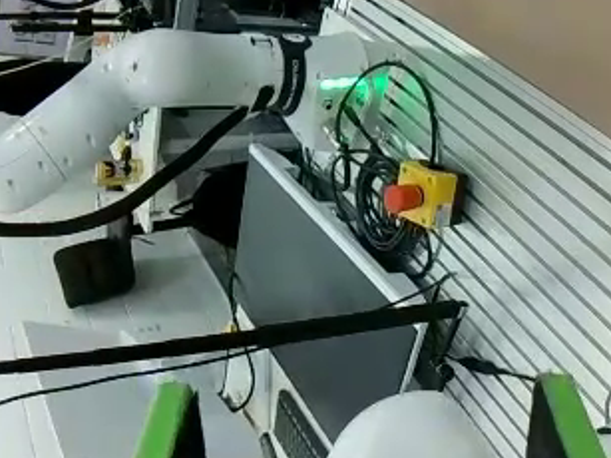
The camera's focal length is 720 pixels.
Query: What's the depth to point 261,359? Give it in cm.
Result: 144.8
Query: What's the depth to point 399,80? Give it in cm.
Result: 104.4
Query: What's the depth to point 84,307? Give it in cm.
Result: 325.0
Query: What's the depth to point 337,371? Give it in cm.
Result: 115.7
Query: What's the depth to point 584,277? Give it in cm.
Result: 75.5
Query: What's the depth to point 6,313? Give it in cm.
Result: 329.6
